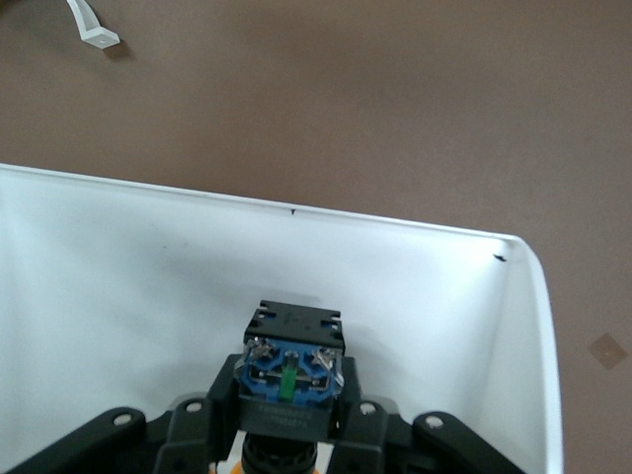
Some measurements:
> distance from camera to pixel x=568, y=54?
~13.6 in
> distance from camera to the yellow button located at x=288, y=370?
~5.1 in
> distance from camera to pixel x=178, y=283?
~6.9 in
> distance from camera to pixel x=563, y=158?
~13.9 in
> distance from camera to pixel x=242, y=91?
~15.0 in
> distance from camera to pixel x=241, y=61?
~14.9 in
